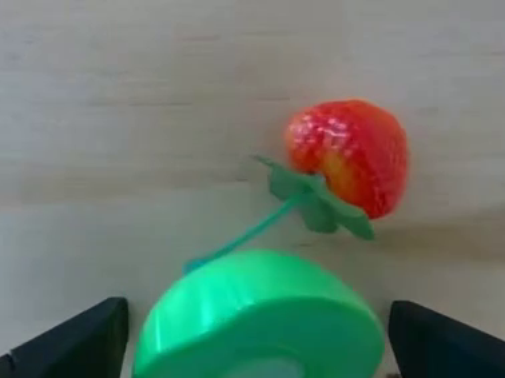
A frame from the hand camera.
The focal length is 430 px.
From the jaws, how far left or right is the red strawberry, in cm? Answer in JSON. Count right as positive. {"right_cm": 1.8}
distance from fingertips to the green fruit slice, in cm? Answer in JSON. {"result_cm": 2.2}
